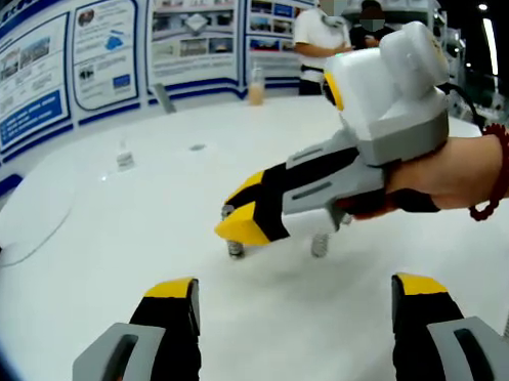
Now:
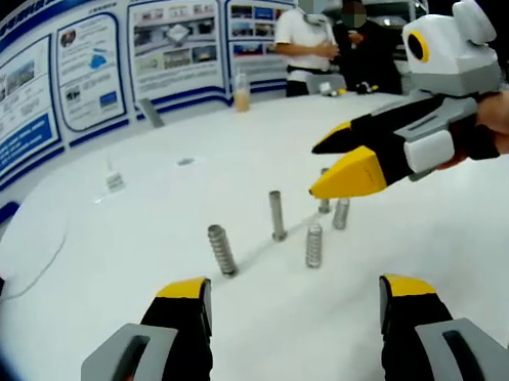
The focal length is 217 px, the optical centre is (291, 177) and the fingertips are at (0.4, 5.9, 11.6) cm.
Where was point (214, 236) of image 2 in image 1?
[226, 215]
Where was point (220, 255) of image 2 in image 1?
[229, 236]
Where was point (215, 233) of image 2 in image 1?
[228, 213]
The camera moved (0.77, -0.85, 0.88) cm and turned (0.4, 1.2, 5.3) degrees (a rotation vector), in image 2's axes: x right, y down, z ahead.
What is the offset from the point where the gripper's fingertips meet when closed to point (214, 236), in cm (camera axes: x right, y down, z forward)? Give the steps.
In image 1: (226, 215)
Lens distortion: too large to triangulate
Depth by eye ≈ 16.5 cm
Right of the camera ≈ -6.2 cm
Down from the camera ≈ 4.8 cm
Offset = (right, down, depth) - fingertips = (-6.2, 4.8, 16.5) - (0.4, 5.9, 11.6) = (-6.6, -1.1, 4.9) cm
If I closed now, would that point be between the fingertips? no
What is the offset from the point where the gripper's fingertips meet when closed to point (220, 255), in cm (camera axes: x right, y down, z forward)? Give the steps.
In image 1: (229, 236)
Lens distortion: too large to triangulate
Depth by eye ≈ 17.5 cm
Right of the camera ≈ -6.2 cm
Down from the camera ≈ 6.9 cm
Offset = (right, down, depth) - fingertips = (-6.2, 6.9, 17.5) - (0.4, 5.9, 11.6) = (-6.6, 1.0, 5.9) cm
If I closed now, would that point be between the fingertips? no
